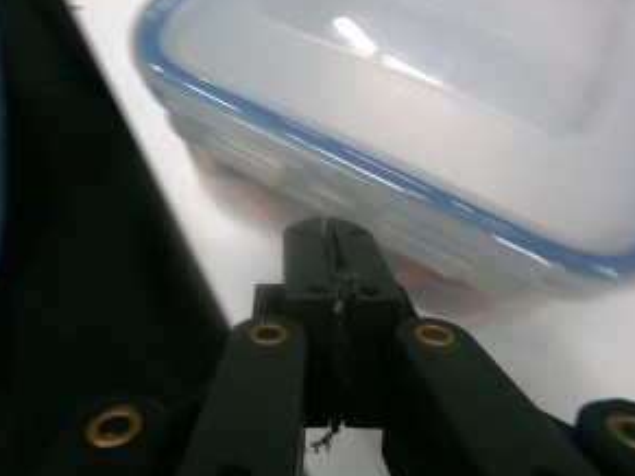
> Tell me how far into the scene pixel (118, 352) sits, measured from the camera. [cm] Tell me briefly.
Somewhere near 14.5 centimetres.
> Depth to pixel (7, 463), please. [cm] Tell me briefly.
Estimated at 12.6 centimetres.
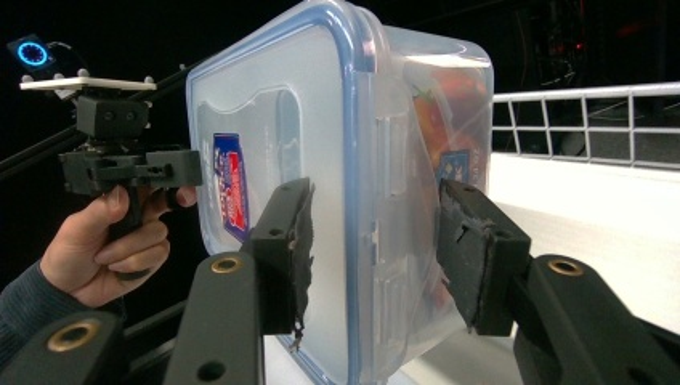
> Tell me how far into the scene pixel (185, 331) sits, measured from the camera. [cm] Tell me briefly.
Somewhere near 5.1 centimetres.
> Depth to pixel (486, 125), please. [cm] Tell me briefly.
Estimated at 13.8 centimetres.
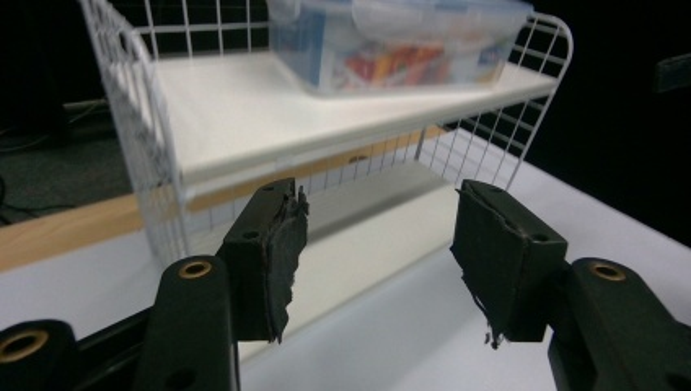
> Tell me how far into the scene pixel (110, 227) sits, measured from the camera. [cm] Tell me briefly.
Somewhere near 41.0 centimetres.
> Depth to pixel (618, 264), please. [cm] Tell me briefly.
Estimated at 7.0 centimetres.
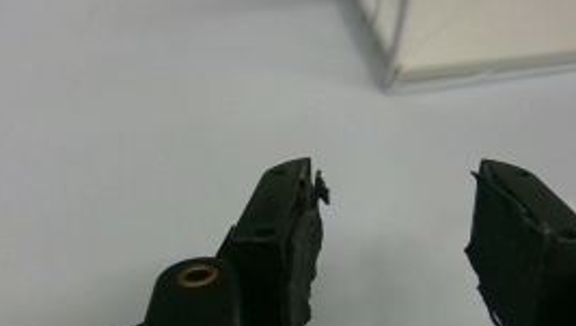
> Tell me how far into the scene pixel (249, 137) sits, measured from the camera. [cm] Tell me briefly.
Somewhere near 23.6 centimetres.
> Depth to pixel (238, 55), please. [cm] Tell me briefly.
Estimated at 27.7 centimetres.
